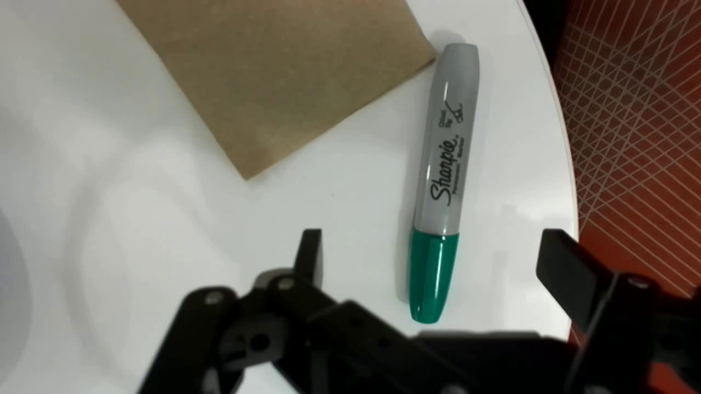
* **the brown paper sheet located at (285, 82) observed depth:** 188 millimetres.
* **pixel of the green marker:** (444, 181)
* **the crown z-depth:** Not found.
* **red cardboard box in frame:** No.
